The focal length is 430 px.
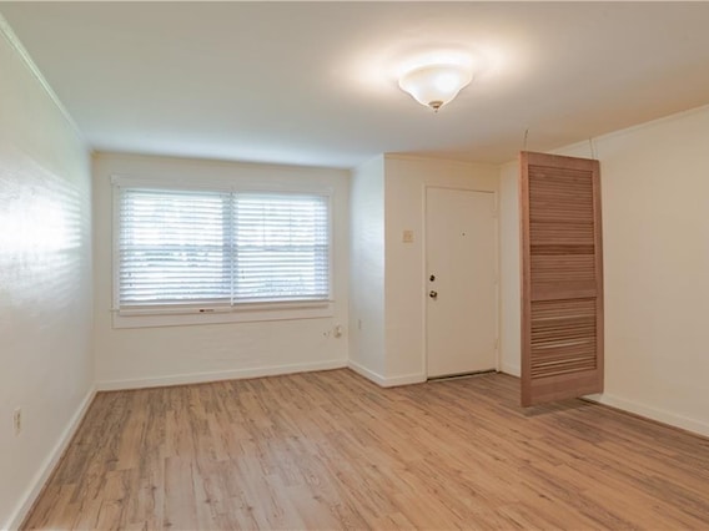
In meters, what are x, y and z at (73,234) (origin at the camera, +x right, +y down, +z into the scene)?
(-2.15, -0.23, 3.25)

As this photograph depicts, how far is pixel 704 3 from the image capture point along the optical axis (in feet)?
5.97

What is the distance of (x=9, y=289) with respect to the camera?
1.96m

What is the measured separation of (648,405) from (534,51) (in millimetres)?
2871

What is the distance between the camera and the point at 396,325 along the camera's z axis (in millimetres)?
4400

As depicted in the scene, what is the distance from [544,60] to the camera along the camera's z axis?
90.2 inches

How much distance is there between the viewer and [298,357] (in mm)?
4914

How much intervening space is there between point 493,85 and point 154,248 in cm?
341

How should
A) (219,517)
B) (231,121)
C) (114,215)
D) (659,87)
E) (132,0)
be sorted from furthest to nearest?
(114,215) → (231,121) → (659,87) → (219,517) → (132,0)

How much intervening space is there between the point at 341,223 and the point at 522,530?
3.62 m

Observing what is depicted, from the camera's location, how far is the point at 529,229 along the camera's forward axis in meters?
3.36

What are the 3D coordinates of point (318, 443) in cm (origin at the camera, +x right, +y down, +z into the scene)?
(-25, 123, 300)

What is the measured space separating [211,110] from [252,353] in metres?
2.67

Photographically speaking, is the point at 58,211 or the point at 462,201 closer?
the point at 58,211

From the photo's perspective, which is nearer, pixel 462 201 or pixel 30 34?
pixel 30 34

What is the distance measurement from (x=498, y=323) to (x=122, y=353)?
3.97m

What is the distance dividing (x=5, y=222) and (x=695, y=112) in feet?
13.9

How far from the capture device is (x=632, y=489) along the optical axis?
2414 millimetres

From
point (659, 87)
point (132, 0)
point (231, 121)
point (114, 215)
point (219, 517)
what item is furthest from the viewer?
point (114, 215)

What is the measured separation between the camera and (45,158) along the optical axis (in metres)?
2.51

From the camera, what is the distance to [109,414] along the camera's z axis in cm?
352

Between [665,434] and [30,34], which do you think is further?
[665,434]

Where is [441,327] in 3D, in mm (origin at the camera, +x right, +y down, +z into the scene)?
(914, 654, 4637)
